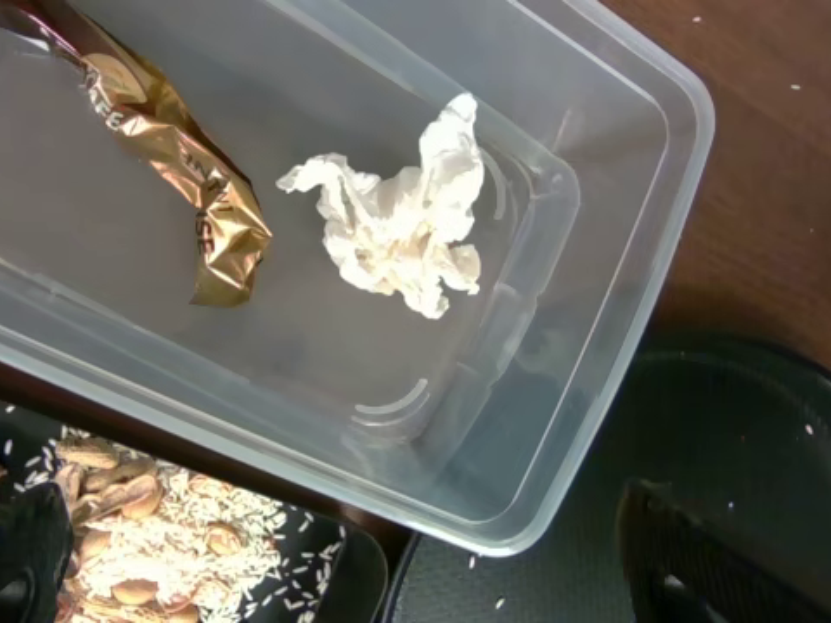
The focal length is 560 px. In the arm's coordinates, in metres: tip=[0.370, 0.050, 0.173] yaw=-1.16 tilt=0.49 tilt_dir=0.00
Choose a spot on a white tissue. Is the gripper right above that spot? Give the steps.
White tissue: pixel (399, 218)
Spot straight below the gripper: (265, 378)
Offset right in the image ≈ 0.053 m
Offset up in the image ≈ 0.073 m
Image right, in the arm's axes = (cos(yaw), sin(yaw)) = (cos(-1.16), sin(-1.16)) = (0.399, -0.917)
Image up, in the arm's axes = (-sin(yaw), cos(yaw)) = (0.917, 0.399)
Move = offset right × image right + offset up × image up = 0.053 × (0.399, -0.917) + 0.073 × (0.917, 0.399) = (0.088, -0.019) m
New position = tip + move = (0.370, 0.050) + (0.088, -0.019) = (0.458, 0.031) m
Length of the move = √(0.088² + (-0.019)²) = 0.090 m
Lined up (within 0.02 m)? 0.090 ≥ 0.02, so no
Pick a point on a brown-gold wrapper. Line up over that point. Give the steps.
Brown-gold wrapper: pixel (132, 94)
Spot straight below the gripper: (265, 378)
Offset right in the image ≈ -0.057 m
Offset up in the image ≈ 0.120 m
Image right, in the arm's axes = (cos(yaw), sin(yaw)) = (cos(-1.16), sin(-1.16)) = (0.399, -0.917)
Image up, in the arm's axes = (-sin(yaw), cos(yaw)) = (0.917, 0.399)
Move = offset right × image right + offset up × image up = -0.057 × (0.399, -0.917) + 0.120 × (0.917, 0.399) = (0.087, 0.100) m
New position = tip + move = (0.370, 0.050) + (0.087, 0.100) = (0.457, 0.150) m
Length of the move = √(0.087² + 0.100²) = 0.133 m
Lined up already (within 0.02 m)? 0.133 ≥ 0.02, so no
